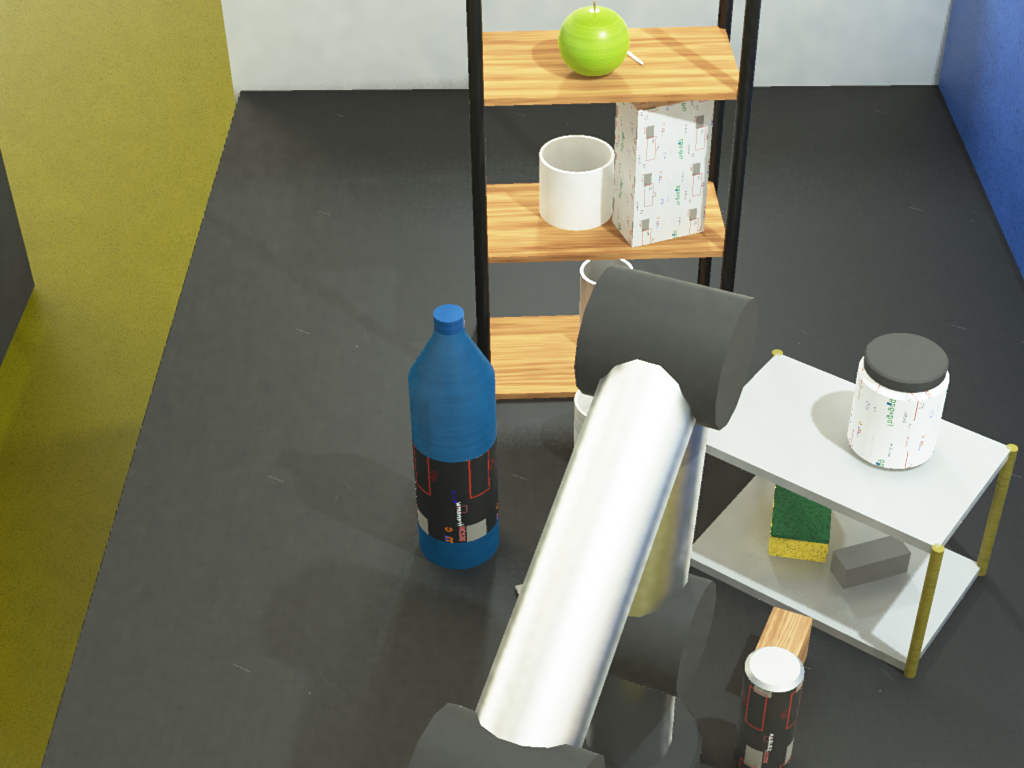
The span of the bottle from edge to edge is 0.09m.
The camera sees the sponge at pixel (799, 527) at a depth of 1.64m.
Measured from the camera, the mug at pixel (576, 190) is 1.76m away.
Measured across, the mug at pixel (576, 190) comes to 0.08m.
